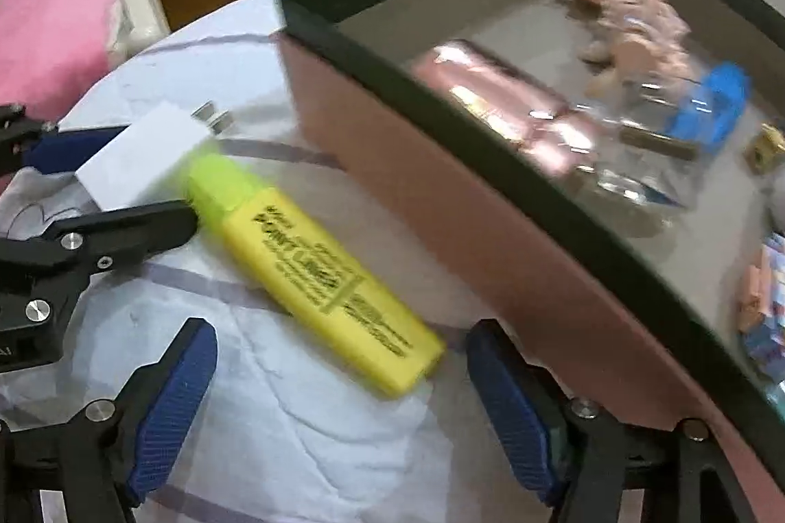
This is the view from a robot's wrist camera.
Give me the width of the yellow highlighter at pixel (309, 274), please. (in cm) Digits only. 2
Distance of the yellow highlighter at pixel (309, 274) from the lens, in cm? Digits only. 12
